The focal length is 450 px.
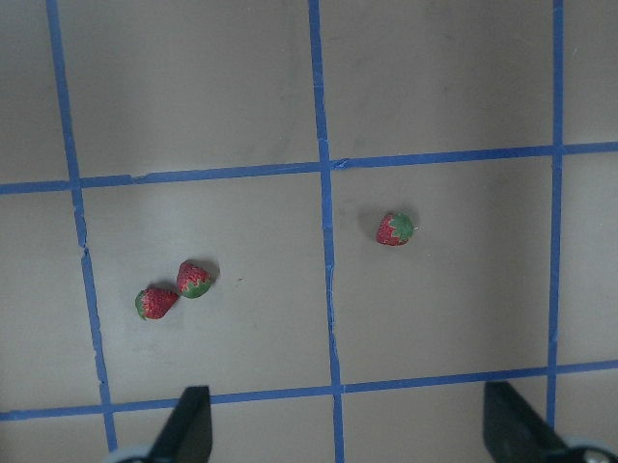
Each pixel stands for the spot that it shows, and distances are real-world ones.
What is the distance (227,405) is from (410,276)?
238 millimetres

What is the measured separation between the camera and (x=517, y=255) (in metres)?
0.47

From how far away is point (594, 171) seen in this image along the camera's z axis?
0.46 m

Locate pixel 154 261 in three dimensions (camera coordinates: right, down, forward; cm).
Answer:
(-15.7, 2.9, 45.1)

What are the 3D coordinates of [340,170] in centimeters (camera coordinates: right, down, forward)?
(3.0, -6.2, 44.5)

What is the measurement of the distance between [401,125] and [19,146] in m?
0.37

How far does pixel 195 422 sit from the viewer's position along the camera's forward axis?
0.13 metres

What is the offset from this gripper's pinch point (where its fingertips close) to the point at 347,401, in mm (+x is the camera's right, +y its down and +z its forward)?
(27, 125, 323)

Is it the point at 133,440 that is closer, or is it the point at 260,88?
the point at 260,88

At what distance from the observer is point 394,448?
19.49 inches

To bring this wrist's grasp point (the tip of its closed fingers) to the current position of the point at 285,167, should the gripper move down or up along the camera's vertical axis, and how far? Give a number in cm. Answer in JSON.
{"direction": "up", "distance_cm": 12.2}

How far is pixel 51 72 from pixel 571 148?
0.51 metres

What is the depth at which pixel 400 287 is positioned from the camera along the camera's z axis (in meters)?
0.47

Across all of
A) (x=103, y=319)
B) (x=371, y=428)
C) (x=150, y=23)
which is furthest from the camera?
(x=371, y=428)

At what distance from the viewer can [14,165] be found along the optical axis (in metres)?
0.43

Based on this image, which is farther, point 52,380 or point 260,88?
point 52,380

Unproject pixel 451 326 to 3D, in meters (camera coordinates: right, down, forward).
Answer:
(0.149, 0.099, 0.476)

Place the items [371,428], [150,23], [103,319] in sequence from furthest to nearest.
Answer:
1. [371,428]
2. [103,319]
3. [150,23]

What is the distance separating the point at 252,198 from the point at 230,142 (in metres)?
0.06

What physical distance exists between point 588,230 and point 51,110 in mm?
547

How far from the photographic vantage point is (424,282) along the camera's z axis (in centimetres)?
46.7

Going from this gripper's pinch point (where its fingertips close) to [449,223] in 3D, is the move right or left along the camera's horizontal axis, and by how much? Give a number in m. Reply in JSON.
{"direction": "right", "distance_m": 0.130}

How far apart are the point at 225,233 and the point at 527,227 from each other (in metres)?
0.31

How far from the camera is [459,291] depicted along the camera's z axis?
1.543 feet

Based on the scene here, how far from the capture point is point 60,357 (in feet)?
1.51

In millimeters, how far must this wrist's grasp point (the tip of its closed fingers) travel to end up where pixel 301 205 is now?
301

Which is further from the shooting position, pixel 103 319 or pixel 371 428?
pixel 371 428
